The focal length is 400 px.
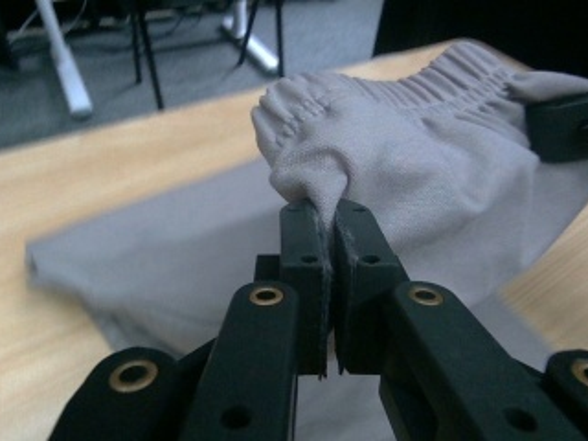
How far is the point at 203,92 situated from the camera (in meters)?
1.514

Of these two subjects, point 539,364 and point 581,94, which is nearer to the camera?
point 581,94

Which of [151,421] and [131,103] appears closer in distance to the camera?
[151,421]

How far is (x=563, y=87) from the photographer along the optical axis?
0.157 meters

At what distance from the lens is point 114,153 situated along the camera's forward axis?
0.321 meters

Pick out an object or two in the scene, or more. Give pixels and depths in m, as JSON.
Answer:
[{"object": "waistband", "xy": [430, 89], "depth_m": 0.166}]

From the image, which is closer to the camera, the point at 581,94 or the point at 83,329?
the point at 581,94

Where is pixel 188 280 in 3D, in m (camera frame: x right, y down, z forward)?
(-0.066, 0.037, 0.246)

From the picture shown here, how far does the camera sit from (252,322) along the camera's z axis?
0.065m

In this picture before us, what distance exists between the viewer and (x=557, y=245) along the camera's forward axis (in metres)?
0.293

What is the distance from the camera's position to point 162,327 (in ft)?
0.725

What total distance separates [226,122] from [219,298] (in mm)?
184

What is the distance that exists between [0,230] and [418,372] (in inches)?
11.56

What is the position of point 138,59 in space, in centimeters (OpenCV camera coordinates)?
(-60.3, -62.4, 152.6)

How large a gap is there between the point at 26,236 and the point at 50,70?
1647 mm

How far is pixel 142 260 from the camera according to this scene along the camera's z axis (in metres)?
0.254

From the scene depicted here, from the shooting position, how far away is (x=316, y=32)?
1.934m

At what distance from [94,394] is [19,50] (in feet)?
6.678
